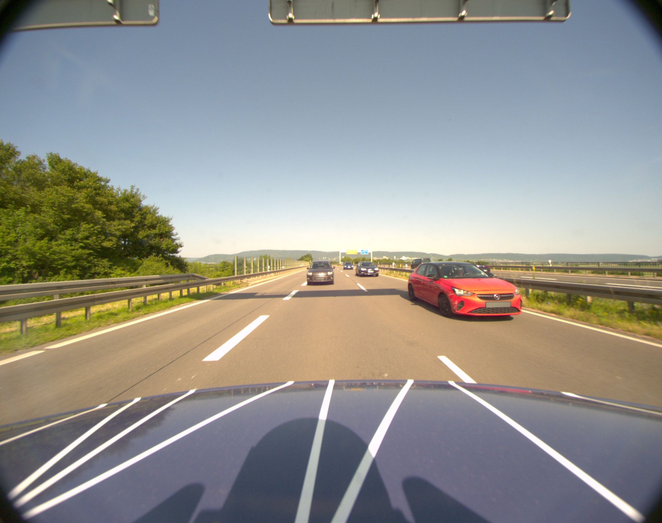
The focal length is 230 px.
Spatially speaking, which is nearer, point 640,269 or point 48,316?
point 48,316

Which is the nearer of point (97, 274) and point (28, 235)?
point (28, 235)

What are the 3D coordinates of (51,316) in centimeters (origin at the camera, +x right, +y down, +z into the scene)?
(-646, 121, 535)

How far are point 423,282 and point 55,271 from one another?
1626 centimetres

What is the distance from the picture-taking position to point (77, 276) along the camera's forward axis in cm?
1104

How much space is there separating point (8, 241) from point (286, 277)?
18.4 m

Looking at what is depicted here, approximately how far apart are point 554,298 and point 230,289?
15.1m

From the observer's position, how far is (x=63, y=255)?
10827mm

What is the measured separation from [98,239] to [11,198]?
383cm

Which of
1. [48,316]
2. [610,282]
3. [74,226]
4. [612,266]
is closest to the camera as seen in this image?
[48,316]

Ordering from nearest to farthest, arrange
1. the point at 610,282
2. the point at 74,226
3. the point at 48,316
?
the point at 48,316
the point at 74,226
the point at 610,282

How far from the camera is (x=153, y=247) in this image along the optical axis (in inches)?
811

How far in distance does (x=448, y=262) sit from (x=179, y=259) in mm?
41843

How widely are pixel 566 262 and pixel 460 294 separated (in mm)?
22872

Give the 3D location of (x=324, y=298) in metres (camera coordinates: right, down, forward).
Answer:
(-0.38, 1.56, 10.65)

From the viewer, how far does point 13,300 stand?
4.97m

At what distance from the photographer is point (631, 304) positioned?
498 cm

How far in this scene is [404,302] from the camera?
8.85 metres

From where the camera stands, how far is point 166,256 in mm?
20970

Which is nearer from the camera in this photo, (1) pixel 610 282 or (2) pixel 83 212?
(2) pixel 83 212

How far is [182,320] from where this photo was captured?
716 cm

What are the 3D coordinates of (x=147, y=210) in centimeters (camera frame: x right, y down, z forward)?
(-1647, -477, 2069)

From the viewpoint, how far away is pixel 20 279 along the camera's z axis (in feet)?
30.4
